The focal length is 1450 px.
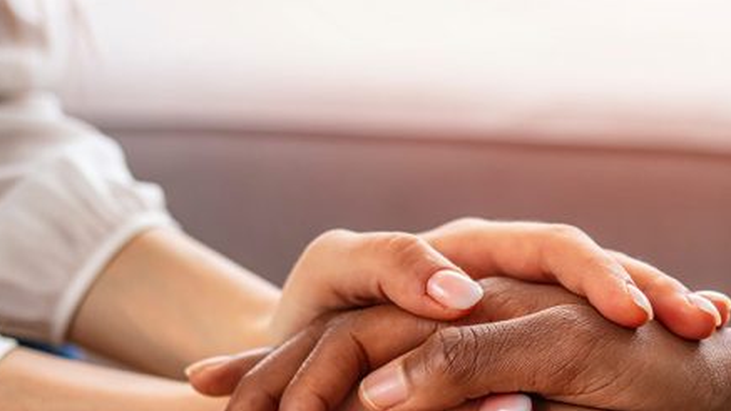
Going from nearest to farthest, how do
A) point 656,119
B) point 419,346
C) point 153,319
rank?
point 419,346 < point 153,319 < point 656,119

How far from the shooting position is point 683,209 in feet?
3.77

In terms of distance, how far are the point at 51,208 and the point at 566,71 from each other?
0.47 m

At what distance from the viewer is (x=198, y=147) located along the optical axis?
126cm

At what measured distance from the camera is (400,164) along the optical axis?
47.6 inches

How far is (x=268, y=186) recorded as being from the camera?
1247 mm

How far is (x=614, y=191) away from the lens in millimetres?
1164

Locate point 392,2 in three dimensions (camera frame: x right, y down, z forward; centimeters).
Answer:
(3, -20, 148)

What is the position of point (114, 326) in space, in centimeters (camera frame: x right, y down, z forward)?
(-17, 8, 99)

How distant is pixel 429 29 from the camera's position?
138 cm

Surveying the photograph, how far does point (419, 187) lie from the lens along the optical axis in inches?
47.6

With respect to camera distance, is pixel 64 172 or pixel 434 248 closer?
pixel 434 248

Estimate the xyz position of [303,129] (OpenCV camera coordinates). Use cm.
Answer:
(-5, -6, 124)

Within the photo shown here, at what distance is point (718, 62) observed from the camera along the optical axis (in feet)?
4.12

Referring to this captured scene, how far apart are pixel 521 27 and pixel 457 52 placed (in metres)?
0.11

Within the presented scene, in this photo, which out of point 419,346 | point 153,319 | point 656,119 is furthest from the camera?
point 656,119

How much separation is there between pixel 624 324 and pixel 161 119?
2.12 feet

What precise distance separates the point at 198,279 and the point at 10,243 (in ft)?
0.42

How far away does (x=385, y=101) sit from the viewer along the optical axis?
1242 millimetres

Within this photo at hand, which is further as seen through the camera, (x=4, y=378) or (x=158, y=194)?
(x=158, y=194)

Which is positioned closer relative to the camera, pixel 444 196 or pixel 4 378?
pixel 4 378

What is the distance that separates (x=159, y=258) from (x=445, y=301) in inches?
11.4

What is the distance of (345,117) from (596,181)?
0.22 metres
